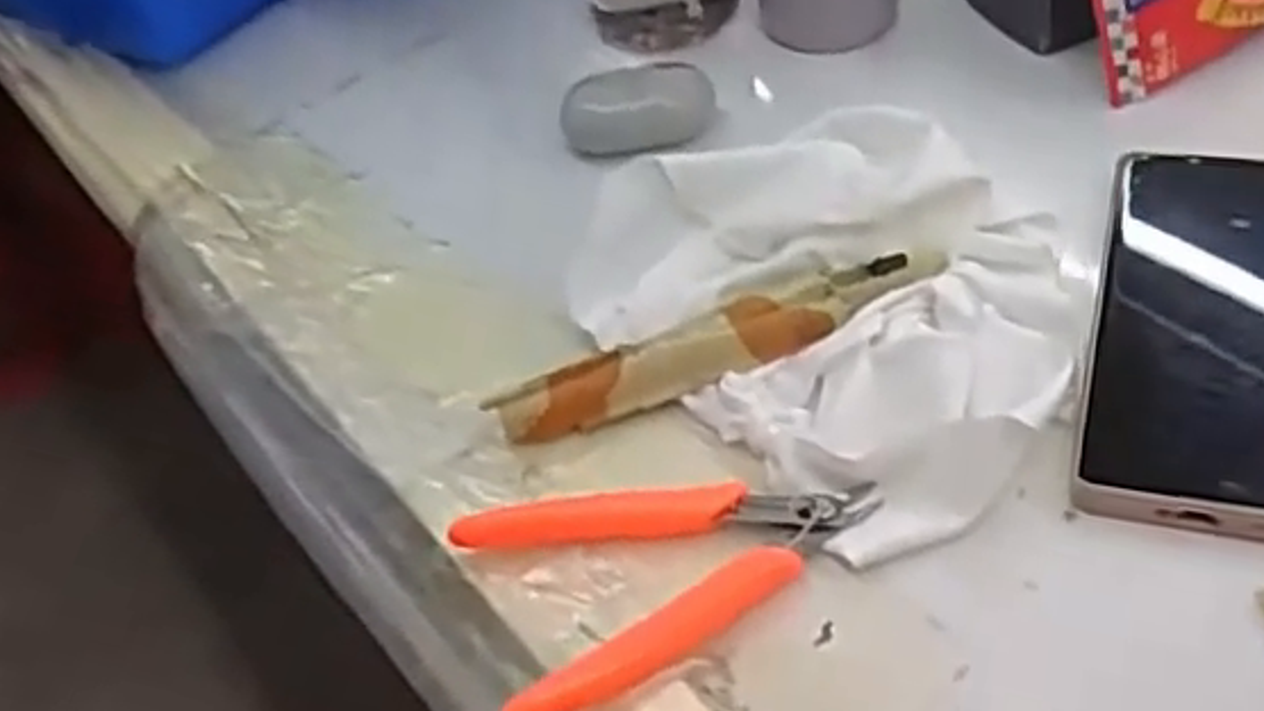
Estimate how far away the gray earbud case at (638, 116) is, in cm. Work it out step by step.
Edges: (559, 122), (716, 96)
True size across the view ~ 6.8 cm
Apparent size = sqrt((716 - 559)**2 + (122 - 96)**2) = 159 px
Focal length ~ 1310 px
Distance = focal length * true size / apparent size = 1310 * 6.8 / 159 = 56.0 cm
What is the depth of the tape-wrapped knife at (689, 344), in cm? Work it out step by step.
Edges: (500, 433), (939, 253)
True size across the view ~ 16.5 cm
Apparent size = sqrt((939 - 500)**2 + (433 - 253)**2) = 474 px
Distance = focal length * true size / apparent size = 1310 * 16.5 / 474 = 45.6 cm
